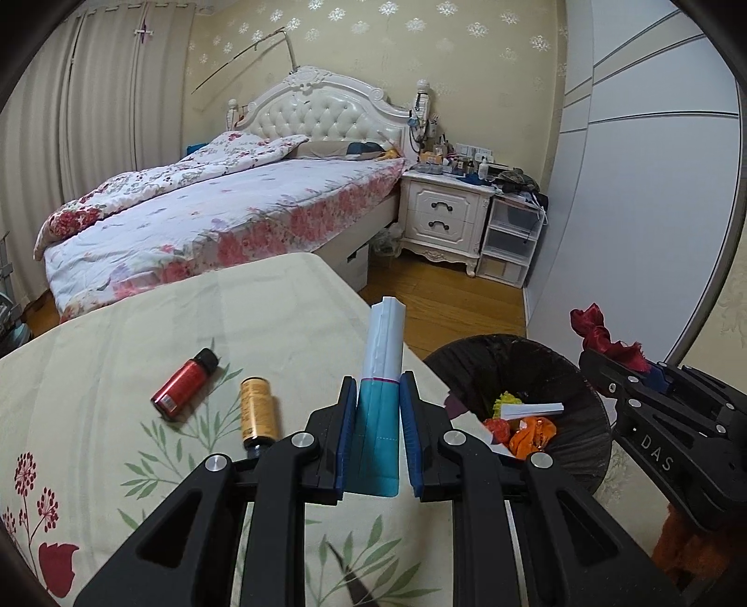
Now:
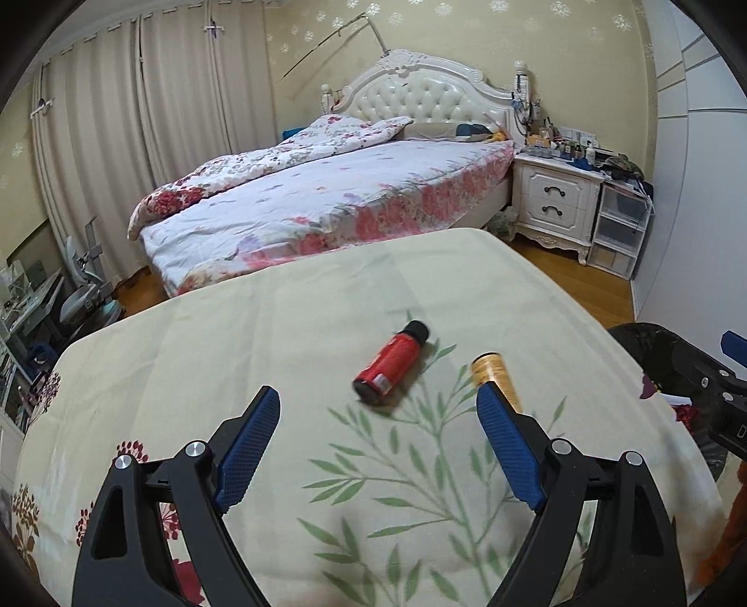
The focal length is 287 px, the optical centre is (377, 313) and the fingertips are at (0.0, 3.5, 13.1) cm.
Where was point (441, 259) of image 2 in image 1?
[259, 287]
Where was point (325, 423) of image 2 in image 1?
[137, 434]
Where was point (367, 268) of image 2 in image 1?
[196, 297]
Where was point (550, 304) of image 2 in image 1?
[349, 326]
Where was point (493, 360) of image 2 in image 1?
[254, 384]
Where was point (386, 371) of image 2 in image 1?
[171, 393]
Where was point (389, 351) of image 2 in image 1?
[178, 375]
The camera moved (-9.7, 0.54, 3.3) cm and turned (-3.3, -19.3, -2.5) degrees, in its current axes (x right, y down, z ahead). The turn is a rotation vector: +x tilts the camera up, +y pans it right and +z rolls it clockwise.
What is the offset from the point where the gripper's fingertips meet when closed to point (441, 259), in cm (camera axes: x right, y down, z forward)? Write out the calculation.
Same point in image 1: (259, 287)
Lens distortion: too large to triangulate
Estimated depth ≈ 31.4 cm
Right of the camera ≈ 7.2 cm
Down from the camera ≈ -6.1 cm
Offset = (right, down, depth) - fingertips = (7.2, -6.1, 31.4) - (0.0, 3.5, 13.1) = (7.2, -9.6, 18.3) cm
Would closing now pinch that exact spot? no
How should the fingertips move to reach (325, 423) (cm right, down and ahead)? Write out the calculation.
Same point in image 1: (137, 434)
Lens distortion: too large to triangulate
Estimated depth ≈ 17.6 cm
Right of the camera ≈ -3.4 cm
Down from the camera ≈ 7.2 cm
Offset = (right, down, depth) - fingertips = (-3.4, 7.2, 17.6) - (0.0, 3.5, 13.1) = (-3.4, 3.7, 4.5) cm
Would closing now pinch that exact spot? no
